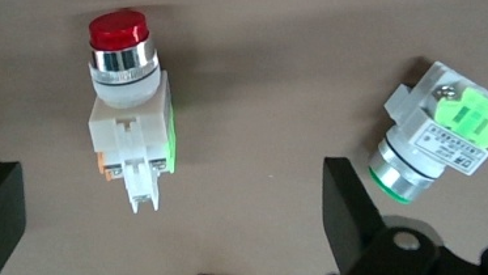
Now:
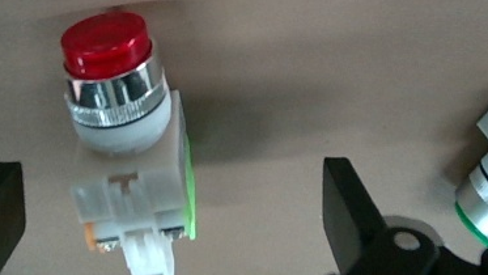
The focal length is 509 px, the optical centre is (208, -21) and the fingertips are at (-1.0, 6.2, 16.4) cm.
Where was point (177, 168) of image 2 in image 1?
[162, 116]
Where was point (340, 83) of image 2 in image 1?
[283, 68]
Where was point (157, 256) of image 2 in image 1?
[147, 181]
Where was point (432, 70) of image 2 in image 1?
[348, 62]
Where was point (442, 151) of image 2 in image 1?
[360, 125]
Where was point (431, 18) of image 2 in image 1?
[345, 24]
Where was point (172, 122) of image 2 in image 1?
[160, 86]
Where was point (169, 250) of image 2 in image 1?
[155, 180]
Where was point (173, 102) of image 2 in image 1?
[162, 74]
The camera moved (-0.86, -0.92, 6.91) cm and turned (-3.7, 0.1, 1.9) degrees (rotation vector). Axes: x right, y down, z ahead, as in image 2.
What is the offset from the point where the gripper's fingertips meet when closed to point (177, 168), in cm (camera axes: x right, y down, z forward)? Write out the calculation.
Same point in image 1: (162, 116)
Lens distortion: small
Without the rotation = (162, 116) rotated by (3.7, -0.1, -1.9) degrees = (166, 83)
Parallax in y = 83 - 168 = -85 px
Pixels from centre = 83 - (-21) = 104 px
Depth = (focal length * move down - pixels from centre * move ahead) / parallax = (509 * (-0.92) - 104 * 6.91) / (-85) = (-468.28 - 718.64) / (-85) = -1186.92 / (-85) = 14.0 cm
Right of the camera = (x - centre x) * depth / focal length = (177 - 208) * 14.0 / 509 = -0.9 cm
Down from the camera = (y - centre y) * depth / focal length = (168 - (-21)) * 14.0 / 509 = 5.2 cm
From the fingertips = (right, down, depth) - fingertips = (-0.9, 5.2, 14.0) - (-1.0, 6.2, 16.4) = (0.1, -1.0, -2.4) cm
If I closed now, would that point be between the fingertips? maybe
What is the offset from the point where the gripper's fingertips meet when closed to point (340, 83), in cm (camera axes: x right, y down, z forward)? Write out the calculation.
Same point in image 1: (283, 68)
Lens distortion: small
Without the rotation = (283, 68) rotated by (3.7, -0.1, -1.9) degrees = (284, 32)
Parallax in x = 284 - 340 = -56 px
Pixels from centre = 284 - 208 = 76 px
Depth = (focal length * move right - pixels from centre * move ahead) / parallax = (509 * (-0.86) - 76 * 6.91) / (-56) = (-437.74 - 525.16) / (-56) = -962.9 / (-56) = 17.2 cm
Right of the camera = (x - centre x) * depth / focal length = (340 - 208) * 17.2 / 509 = 4.5 cm
Down from the camera = (y - centre y) * depth / focal length = (83 - (-21)) * 17.2 / 509 = 3.5 cm
From the fingertips = (right, down, depth) - fingertips = (4.5, 3.5, 17.2) - (-1.0, 6.2, 16.4) = (5.5, -2.7, 0.8) cm
If I closed now, would that point be between the fingertips? no
